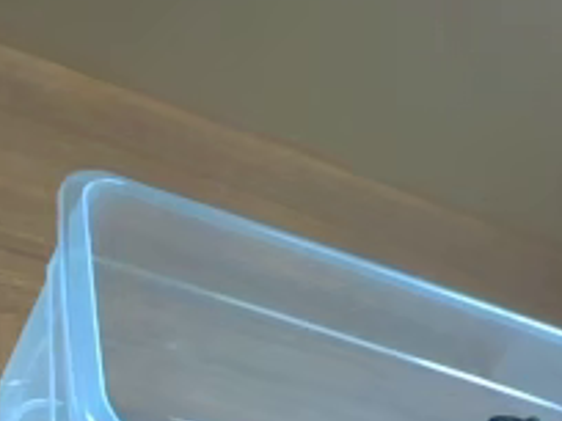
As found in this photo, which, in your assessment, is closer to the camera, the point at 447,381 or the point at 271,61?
the point at 447,381

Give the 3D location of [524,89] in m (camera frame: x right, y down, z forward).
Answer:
(0.172, -0.091, 0.717)

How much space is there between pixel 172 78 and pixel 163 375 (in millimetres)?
318

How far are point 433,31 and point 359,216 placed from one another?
0.14 metres

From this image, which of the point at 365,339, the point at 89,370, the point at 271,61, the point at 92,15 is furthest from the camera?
the point at 271,61

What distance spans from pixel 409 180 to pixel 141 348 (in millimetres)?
425

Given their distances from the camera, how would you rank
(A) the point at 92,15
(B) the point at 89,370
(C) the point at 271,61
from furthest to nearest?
1. (C) the point at 271,61
2. (A) the point at 92,15
3. (B) the point at 89,370

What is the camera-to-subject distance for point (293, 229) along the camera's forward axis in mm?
595

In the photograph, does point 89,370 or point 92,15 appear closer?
point 89,370

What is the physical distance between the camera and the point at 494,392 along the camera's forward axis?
40.0 cm

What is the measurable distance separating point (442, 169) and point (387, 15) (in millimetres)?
147

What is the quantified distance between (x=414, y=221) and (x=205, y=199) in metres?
0.21

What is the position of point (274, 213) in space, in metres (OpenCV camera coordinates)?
(-0.007, 0.001, 0.599)

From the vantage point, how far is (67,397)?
23.0 cm

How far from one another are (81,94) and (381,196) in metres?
0.25

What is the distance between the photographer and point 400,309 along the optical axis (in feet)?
1.19

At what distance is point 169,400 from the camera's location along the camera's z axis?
37.7cm

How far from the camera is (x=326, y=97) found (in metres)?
0.68

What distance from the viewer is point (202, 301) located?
339 mm

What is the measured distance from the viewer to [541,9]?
679mm

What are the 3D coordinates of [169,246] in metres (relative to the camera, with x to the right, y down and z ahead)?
(-0.040, 0.013, 0.318)

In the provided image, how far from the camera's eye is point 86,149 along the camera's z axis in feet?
1.76
